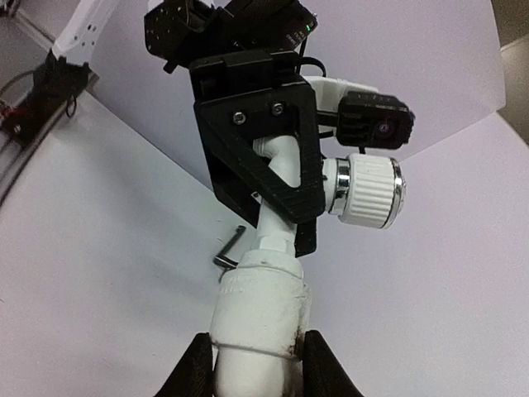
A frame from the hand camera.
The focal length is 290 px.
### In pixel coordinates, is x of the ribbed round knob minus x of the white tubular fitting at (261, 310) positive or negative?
Positive.

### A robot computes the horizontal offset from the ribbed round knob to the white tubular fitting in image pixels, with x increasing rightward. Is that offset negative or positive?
Negative.

